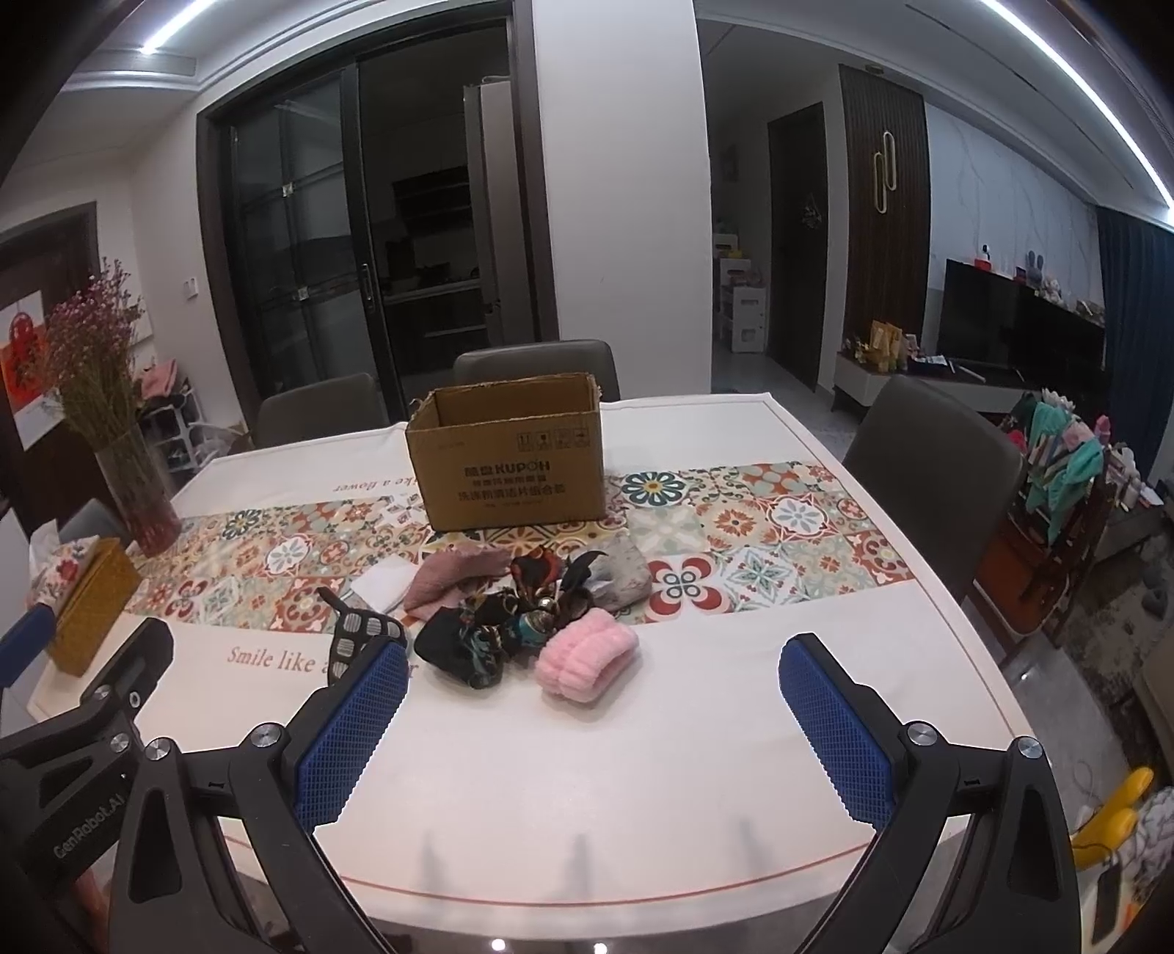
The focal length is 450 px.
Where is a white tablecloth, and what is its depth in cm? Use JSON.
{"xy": [588, 793], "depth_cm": 29.4}
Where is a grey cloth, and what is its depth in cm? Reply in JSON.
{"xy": [624, 573], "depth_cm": 46.2}
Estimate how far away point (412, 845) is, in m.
0.252
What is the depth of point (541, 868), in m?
0.243
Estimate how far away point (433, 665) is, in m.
0.367
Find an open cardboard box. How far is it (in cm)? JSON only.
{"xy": [511, 459], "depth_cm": 51.9}
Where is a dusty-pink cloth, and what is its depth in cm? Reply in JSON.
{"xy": [456, 577], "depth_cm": 46.0}
